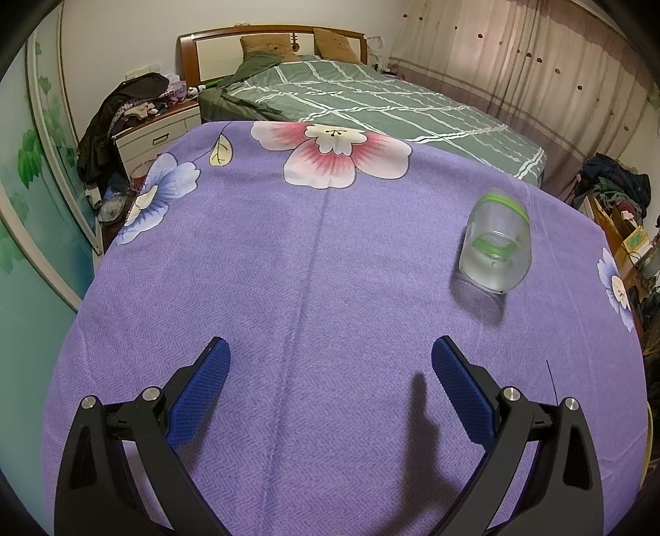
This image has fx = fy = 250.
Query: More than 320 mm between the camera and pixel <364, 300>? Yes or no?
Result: No
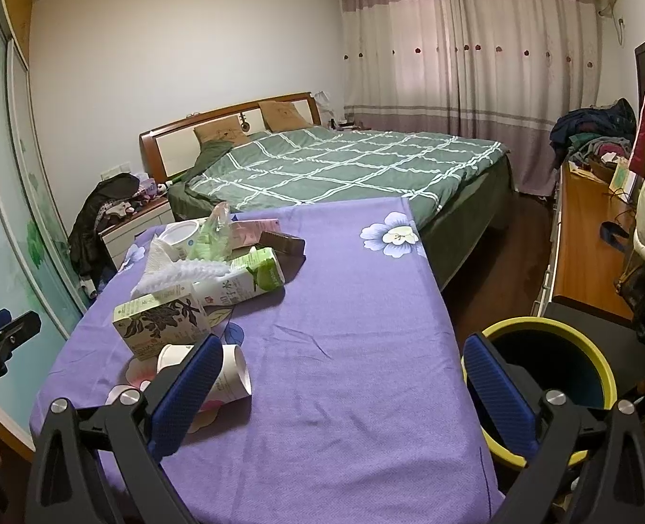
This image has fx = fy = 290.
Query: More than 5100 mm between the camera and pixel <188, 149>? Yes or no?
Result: No
